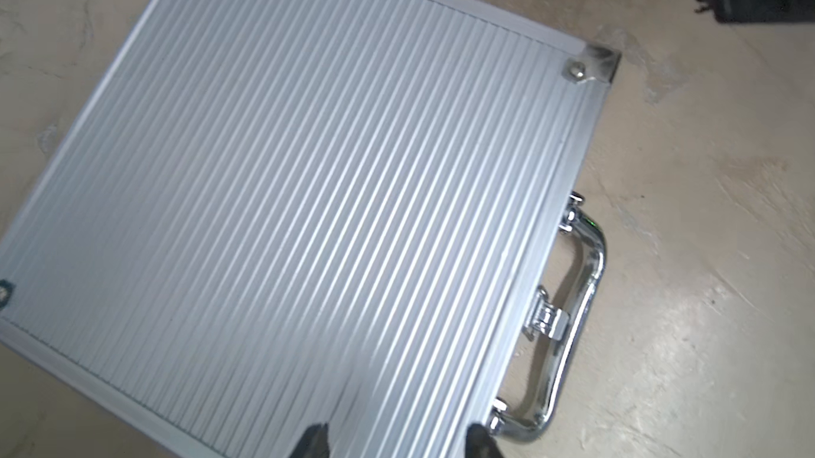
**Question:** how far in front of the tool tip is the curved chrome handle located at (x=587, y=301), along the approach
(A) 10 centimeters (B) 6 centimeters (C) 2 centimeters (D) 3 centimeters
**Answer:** A

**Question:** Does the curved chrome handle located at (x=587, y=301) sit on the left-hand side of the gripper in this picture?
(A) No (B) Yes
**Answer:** A

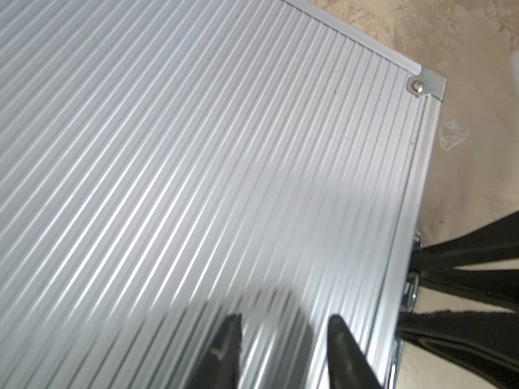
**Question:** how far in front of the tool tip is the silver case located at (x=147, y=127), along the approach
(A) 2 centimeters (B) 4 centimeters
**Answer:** B

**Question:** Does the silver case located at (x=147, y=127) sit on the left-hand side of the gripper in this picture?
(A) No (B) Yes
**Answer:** B

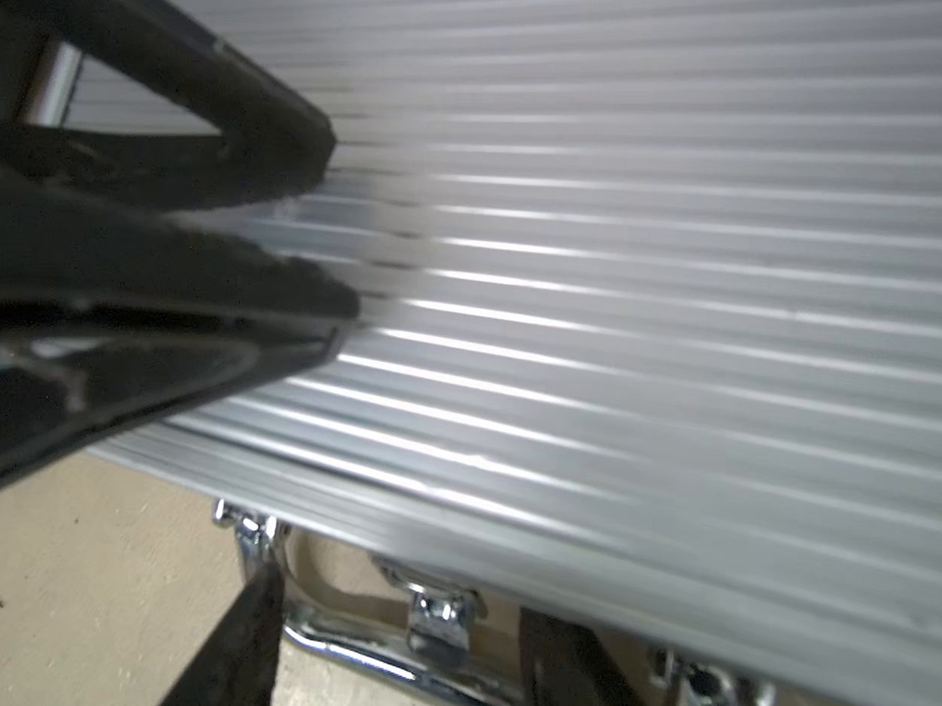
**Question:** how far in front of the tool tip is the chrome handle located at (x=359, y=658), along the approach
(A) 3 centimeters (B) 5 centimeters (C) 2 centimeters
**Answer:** C

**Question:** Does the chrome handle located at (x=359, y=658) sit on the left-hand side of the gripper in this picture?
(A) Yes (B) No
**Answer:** A

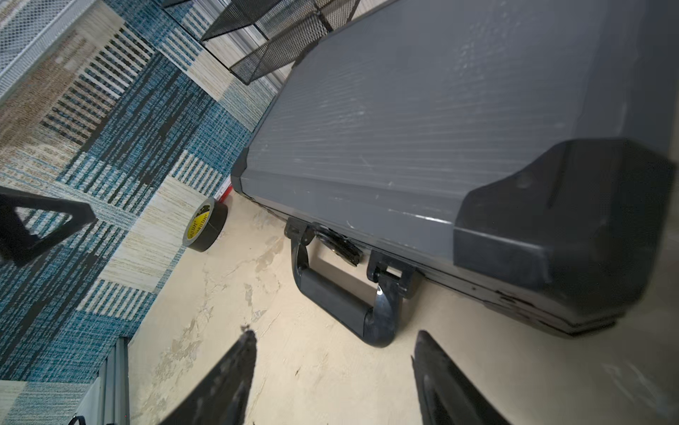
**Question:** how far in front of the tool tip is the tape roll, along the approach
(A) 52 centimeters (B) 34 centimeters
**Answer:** B

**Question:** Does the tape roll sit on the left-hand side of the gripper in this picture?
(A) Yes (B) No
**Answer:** A

